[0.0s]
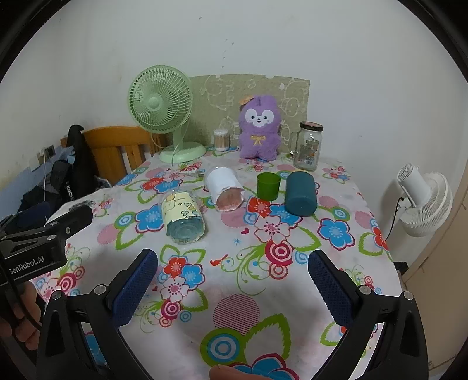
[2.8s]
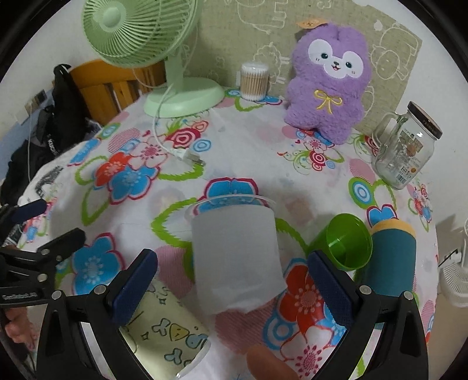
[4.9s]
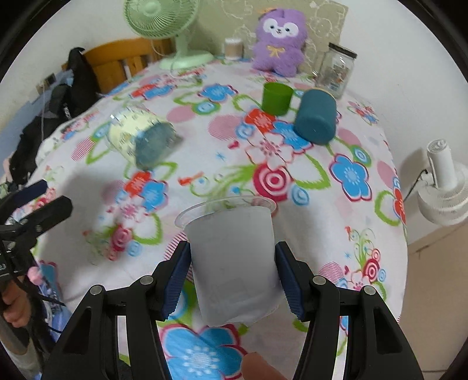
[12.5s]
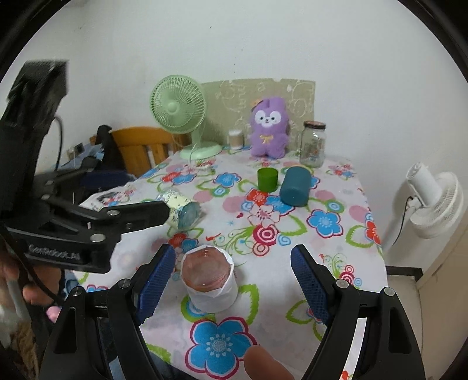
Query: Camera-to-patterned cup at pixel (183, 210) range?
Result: The camera is 31.2 cm from the patterned cup at pixel (183, 210).
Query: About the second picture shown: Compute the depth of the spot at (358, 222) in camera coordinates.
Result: 13.6 cm, roughly.
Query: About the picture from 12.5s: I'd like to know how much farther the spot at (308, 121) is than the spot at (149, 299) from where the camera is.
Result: That's about 42.3 cm.
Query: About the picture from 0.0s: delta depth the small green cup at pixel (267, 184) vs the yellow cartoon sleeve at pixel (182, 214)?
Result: Estimated 10.8 cm.
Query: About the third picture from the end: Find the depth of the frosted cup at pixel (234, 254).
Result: 10.4 cm, roughly.
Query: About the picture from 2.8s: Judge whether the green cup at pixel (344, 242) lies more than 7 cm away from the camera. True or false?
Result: True
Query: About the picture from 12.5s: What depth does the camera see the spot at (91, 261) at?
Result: Estimated at 7.3 cm.
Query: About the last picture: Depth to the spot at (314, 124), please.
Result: Roughly 45.6 cm.
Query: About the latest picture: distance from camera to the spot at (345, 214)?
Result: It's 33.9 cm away.
